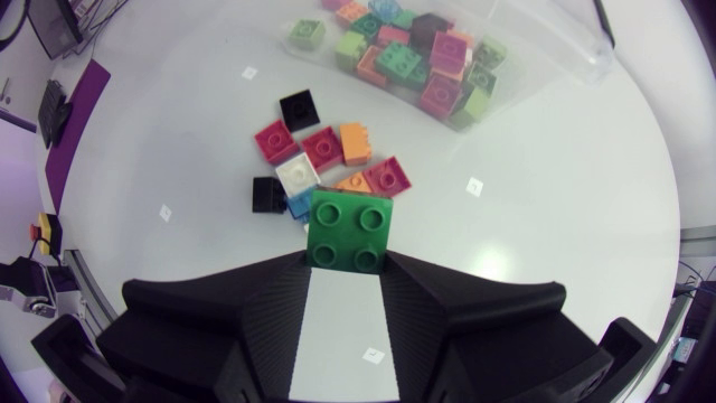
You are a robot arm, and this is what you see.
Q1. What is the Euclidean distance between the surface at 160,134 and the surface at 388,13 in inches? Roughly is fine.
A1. 12 inches

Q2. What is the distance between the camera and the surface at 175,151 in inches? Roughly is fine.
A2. 10 inches

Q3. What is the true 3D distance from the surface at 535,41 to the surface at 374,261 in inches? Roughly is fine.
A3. 5 inches

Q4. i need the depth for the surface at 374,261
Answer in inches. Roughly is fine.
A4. 4 inches

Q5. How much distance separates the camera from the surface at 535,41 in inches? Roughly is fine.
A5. 3 inches

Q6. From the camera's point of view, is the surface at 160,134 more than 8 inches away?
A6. yep

